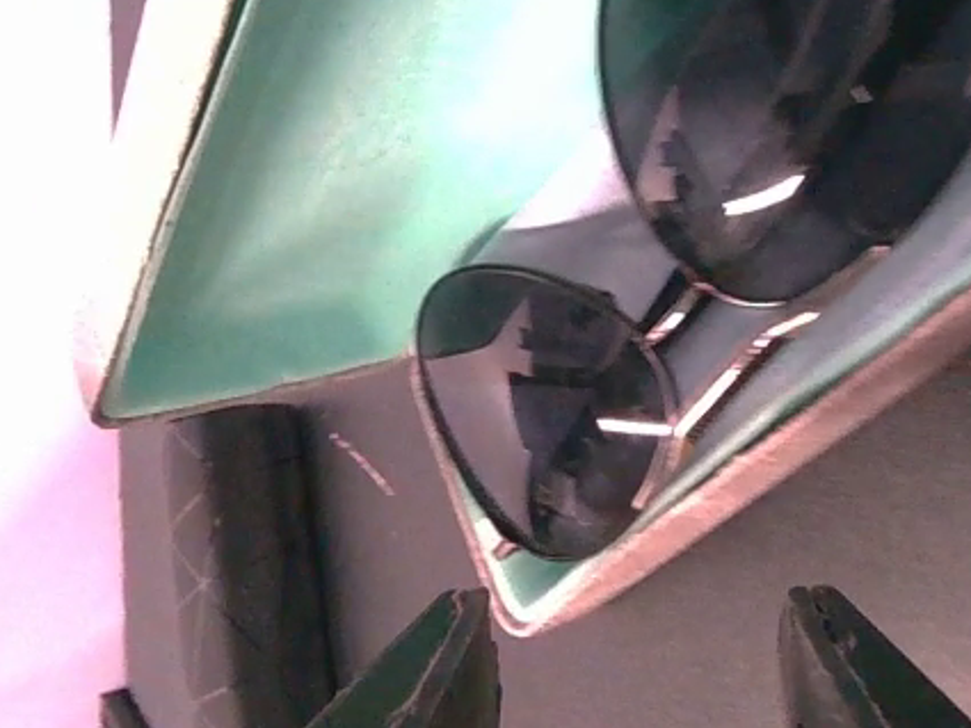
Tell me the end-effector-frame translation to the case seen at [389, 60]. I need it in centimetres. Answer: 3.6 to the left, 5.0 up and 5.9 forward
